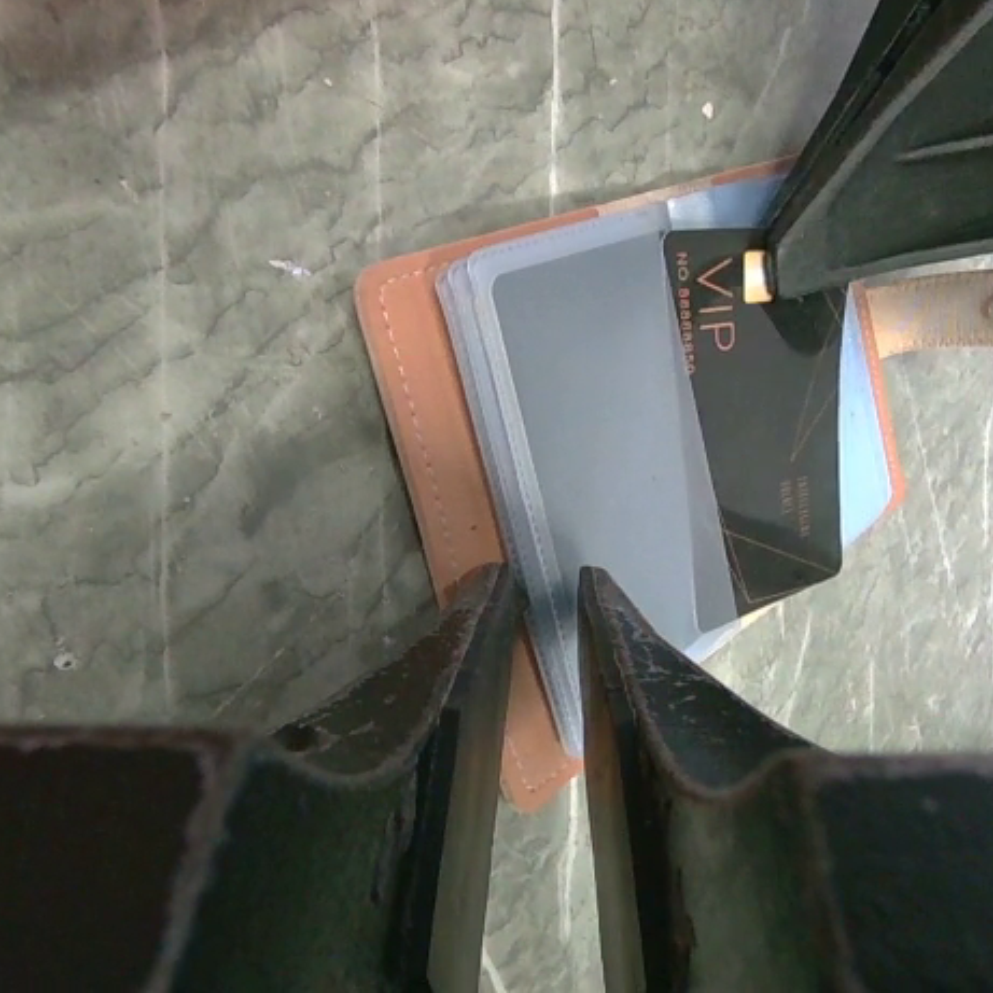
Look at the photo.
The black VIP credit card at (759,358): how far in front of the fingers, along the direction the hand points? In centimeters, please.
roughly 6.1 cm
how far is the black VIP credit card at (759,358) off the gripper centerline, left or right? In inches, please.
right by 1.8 in
